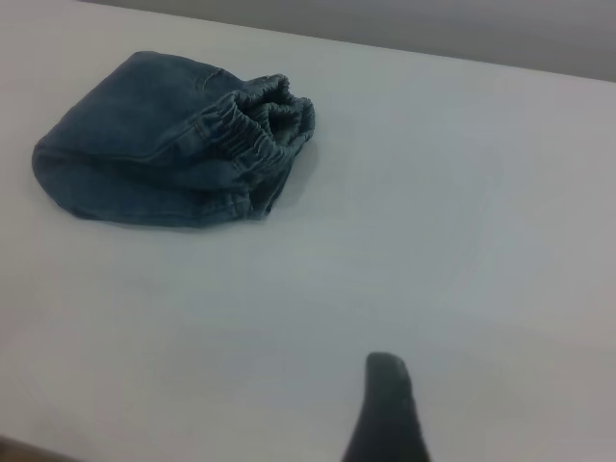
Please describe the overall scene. A folded piece of dark blue fabric lies near the upper left of a plain white surface. The rest of the surface is largely empty. A blurred dark object, apparently part of the gripper, protrudes from the bottom edge of the view.
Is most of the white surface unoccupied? Yes, most of it is clear.
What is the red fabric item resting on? The fabric is dark blue, not red; it rests on a white surface.
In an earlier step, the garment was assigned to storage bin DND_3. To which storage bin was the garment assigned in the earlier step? Storage bin DND_3.
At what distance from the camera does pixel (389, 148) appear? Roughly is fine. I'd estimate 645 mm.
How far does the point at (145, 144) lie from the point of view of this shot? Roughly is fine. It's about 553 mm away.
